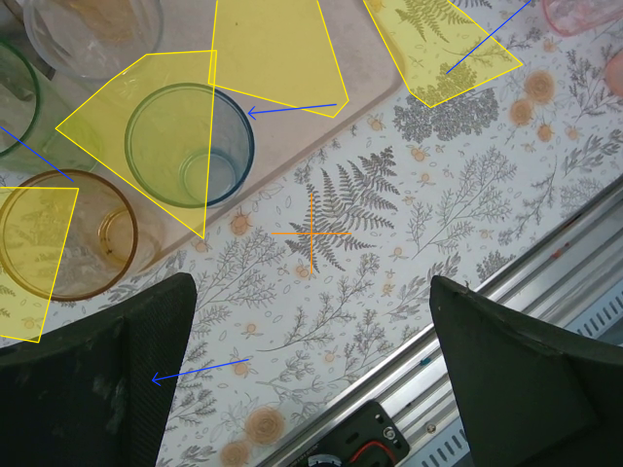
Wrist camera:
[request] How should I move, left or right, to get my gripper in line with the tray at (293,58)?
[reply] left
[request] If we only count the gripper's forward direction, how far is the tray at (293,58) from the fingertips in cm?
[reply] 32.1 cm
